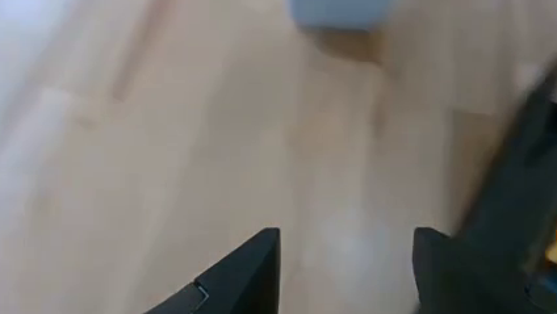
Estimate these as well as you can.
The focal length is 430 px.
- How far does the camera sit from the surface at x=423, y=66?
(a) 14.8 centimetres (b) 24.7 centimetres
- b
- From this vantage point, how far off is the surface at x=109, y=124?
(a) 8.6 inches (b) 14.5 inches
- a
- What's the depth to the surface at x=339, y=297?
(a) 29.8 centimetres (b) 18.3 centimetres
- b
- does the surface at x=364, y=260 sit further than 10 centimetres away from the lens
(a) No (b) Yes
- b
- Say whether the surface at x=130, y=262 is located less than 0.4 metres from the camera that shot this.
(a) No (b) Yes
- b
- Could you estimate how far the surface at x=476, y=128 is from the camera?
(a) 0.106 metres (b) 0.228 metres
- b
